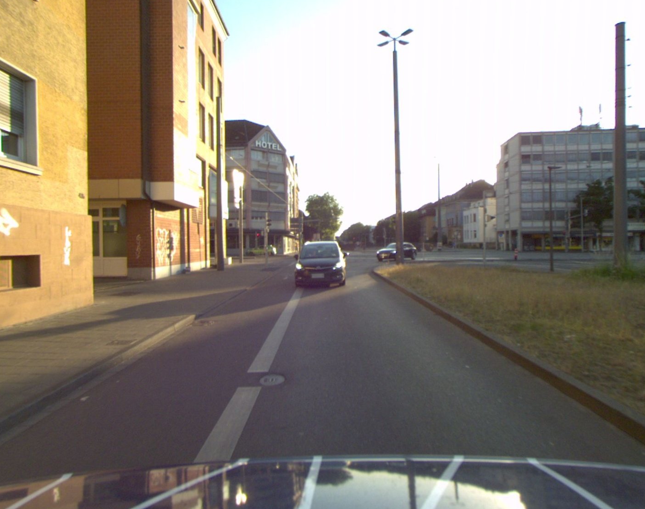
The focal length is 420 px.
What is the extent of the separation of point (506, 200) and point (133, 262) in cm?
7192

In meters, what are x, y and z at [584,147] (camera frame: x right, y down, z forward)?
(41.96, -17.25, 67.27)

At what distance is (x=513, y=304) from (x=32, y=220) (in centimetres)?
1040

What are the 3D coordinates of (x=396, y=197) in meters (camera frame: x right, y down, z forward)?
(4.57, -3.53, 26.08)

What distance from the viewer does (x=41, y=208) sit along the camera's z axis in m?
8.10

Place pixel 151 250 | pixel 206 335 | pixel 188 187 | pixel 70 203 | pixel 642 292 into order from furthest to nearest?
pixel 188 187, pixel 151 250, pixel 642 292, pixel 70 203, pixel 206 335

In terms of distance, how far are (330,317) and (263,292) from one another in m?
5.94

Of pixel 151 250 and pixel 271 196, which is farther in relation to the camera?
pixel 271 196

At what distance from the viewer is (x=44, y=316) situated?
8.09 meters

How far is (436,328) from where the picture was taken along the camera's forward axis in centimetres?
784

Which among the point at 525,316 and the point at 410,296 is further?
the point at 410,296

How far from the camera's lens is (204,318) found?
9497 millimetres

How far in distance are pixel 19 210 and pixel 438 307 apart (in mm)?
8723

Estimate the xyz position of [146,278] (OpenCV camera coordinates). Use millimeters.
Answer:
(-7182, 953, 16937)

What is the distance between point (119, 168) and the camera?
52.5ft

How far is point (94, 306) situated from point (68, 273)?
169 cm

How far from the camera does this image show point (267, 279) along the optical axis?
64.7 feet

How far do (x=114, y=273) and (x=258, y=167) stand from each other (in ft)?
154

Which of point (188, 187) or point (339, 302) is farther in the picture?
point (188, 187)

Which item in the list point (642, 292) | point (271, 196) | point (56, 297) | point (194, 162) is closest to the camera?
point (56, 297)

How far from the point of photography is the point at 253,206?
61.6m

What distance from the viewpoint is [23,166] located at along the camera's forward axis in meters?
7.76

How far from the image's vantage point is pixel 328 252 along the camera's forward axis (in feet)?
57.4
